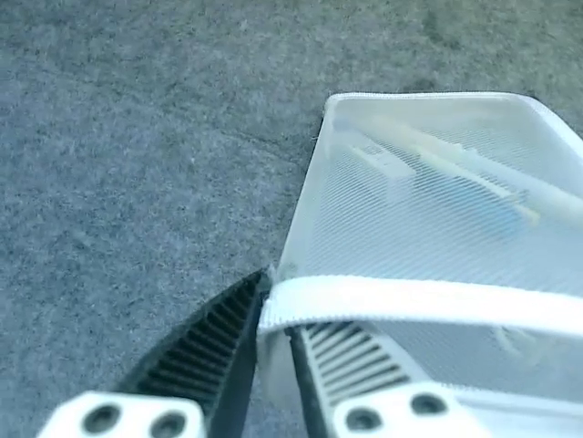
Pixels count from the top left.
Pixel <59, 164> has a depth from the camera of 0.29 m.
A string stretched from pixel <41, 299> to pixel <282, 139> would measure 0.19 m.
From the viewpoint of this photo, pixel <273, 326> is 0.11 m away.
For pixel <430, 412> versus pixel <392, 119>, the deeper object is pixel <392, 119>.
Measured point to point, pixel <430, 412> and pixel <59, 164> are 0.30 m apart.
Along the camera's viewing axis, pixel <41, 299> is 0.28 m out.
The depth of pixel <176, 126> is 0.29 m.
Between pixel <392, 119> and pixel <273, 326>, the distance is 0.19 m.
